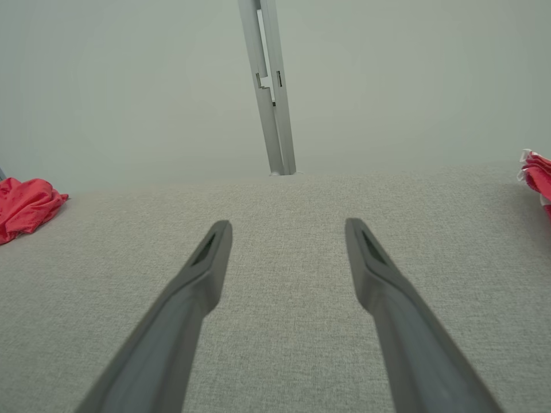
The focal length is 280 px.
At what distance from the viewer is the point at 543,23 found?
0.53 m

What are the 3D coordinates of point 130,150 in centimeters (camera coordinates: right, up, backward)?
(-44.3, 17.1, -86.8)

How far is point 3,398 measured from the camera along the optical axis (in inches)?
8.28

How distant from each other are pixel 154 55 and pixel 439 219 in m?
0.75

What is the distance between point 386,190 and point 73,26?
2.841ft

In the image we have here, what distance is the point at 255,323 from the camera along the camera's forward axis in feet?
0.74

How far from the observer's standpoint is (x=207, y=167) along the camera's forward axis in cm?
85.2

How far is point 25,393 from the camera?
0.21 metres

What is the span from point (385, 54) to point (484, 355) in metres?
0.62

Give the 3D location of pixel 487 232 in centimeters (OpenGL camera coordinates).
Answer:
(20.8, -2.6, -27.4)

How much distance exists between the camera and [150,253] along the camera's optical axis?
0.32 metres

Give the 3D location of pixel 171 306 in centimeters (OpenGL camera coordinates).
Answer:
(-2.6, -2.6, -7.3)

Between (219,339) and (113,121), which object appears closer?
(219,339)

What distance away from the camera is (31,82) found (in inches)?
31.78

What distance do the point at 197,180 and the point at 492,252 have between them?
773 millimetres

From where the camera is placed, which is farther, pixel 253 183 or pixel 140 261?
pixel 253 183

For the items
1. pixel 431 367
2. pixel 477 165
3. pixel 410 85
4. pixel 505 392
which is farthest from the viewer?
pixel 410 85

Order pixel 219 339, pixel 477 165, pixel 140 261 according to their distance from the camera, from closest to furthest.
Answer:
1. pixel 219 339
2. pixel 140 261
3. pixel 477 165

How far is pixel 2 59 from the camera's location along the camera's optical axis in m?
0.79

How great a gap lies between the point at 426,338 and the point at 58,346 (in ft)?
0.97

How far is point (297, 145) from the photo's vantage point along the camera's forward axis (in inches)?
29.86

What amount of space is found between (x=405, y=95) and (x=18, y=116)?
1.14 m

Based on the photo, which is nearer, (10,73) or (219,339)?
(219,339)
